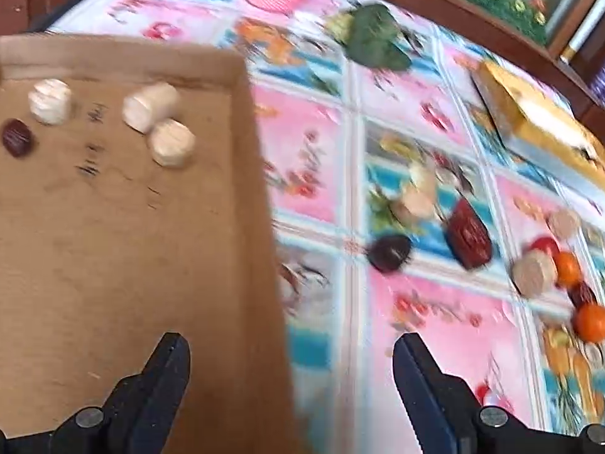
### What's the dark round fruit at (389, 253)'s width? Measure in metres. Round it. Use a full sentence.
A gripper closing on the dark round fruit at (389, 253) needs an opening of about 0.03 m.

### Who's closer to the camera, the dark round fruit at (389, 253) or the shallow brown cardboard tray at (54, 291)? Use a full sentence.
Out of the dark round fruit at (389, 253) and the shallow brown cardboard tray at (54, 291), closest to the camera is the shallow brown cardboard tray.

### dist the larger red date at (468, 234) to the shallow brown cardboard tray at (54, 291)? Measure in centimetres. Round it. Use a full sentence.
The shallow brown cardboard tray at (54, 291) lies at a distance from the larger red date at (468, 234) of about 25 cm.

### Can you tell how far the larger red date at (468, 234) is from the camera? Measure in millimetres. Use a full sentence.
The camera sees the larger red date at (468, 234) at a depth of 248 mm.

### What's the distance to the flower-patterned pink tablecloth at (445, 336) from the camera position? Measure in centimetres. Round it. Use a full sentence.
Along the camera's viewing axis, the flower-patterned pink tablecloth at (445, 336) is 22 cm out.

